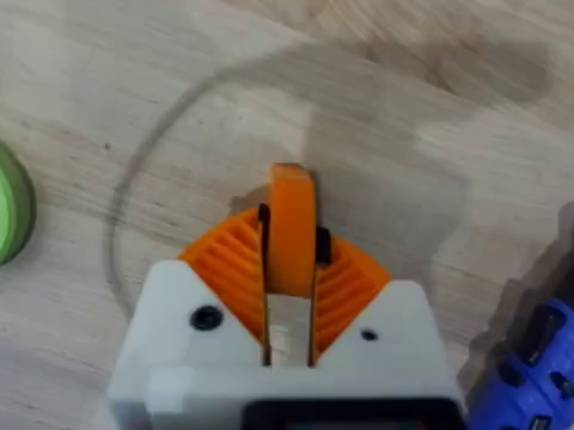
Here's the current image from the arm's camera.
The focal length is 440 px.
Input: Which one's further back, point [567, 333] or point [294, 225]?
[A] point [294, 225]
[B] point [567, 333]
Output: B
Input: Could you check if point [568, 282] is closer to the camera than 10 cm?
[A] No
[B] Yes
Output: A
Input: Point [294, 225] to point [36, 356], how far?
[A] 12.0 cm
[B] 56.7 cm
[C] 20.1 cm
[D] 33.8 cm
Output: C
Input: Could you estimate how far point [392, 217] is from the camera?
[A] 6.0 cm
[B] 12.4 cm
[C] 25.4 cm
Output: C
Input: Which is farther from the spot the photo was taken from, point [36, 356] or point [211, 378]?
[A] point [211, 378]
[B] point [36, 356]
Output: B
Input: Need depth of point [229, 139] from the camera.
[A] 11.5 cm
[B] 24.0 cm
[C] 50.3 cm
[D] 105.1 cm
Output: B
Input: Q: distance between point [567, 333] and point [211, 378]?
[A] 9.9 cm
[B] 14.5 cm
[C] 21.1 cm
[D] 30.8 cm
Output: C
